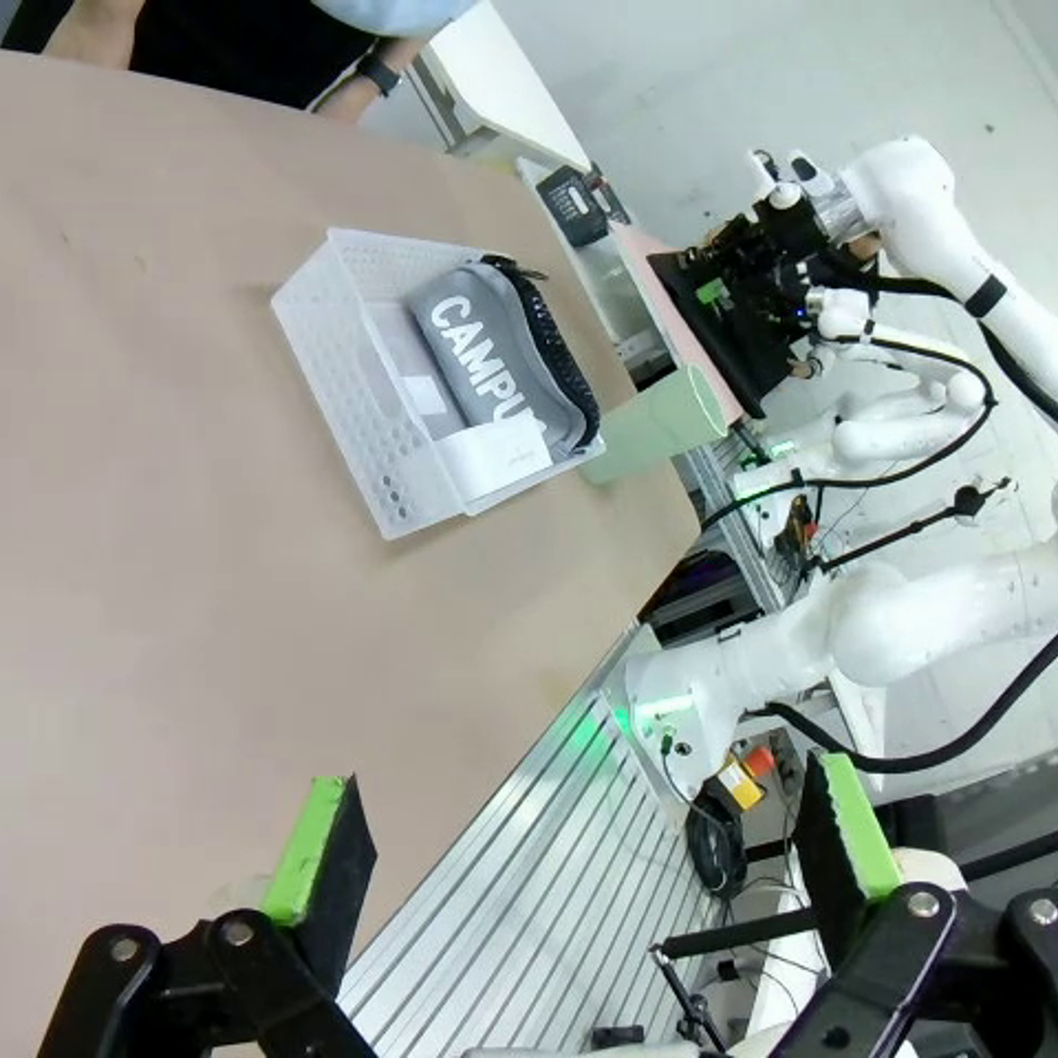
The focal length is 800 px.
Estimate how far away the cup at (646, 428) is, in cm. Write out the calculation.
True size ≈ 7.2 cm
Opposite edges: (634, 397), (660, 461)
Size in the image = √((660 - 634)² + (461 - 397)²) = 69 px
Depth = focal length · true size / size in the image = 800 · 7.2 / 69 = 83.5 cm
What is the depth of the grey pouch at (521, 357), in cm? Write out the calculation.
True size ≈ 10.4 cm
Opposite edges: (453, 391), (560, 339)
Size in the image = √((560 - 453)² + (391 - 339)²) = 119 px
Depth = focal length · true size / size in the image = 800 · 10.4 / 119 = 69.9 cm
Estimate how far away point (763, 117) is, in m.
2.60
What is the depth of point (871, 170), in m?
0.80
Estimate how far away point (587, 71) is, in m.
2.75
